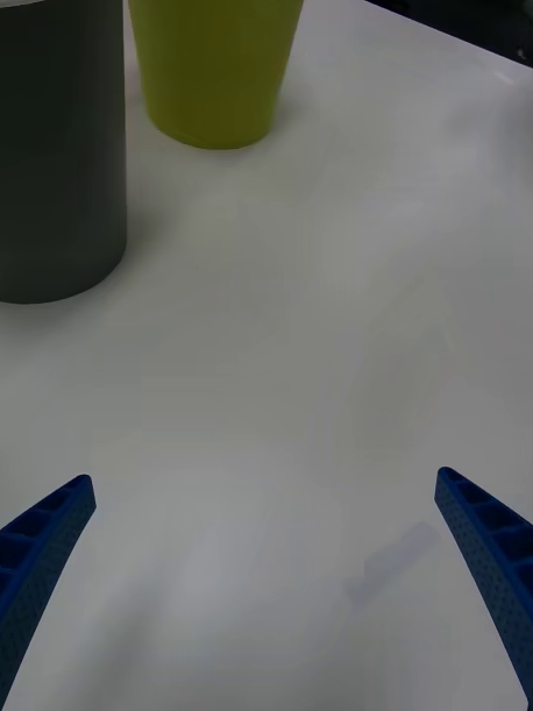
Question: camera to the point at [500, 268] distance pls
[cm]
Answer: 50.4 centimetres

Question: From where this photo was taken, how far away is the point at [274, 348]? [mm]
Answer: 402 millimetres

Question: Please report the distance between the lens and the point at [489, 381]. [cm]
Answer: 42.2 centimetres

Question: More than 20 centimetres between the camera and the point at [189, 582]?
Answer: yes

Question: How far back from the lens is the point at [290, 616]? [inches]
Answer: 11.7 inches

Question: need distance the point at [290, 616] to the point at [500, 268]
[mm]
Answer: 418 millimetres

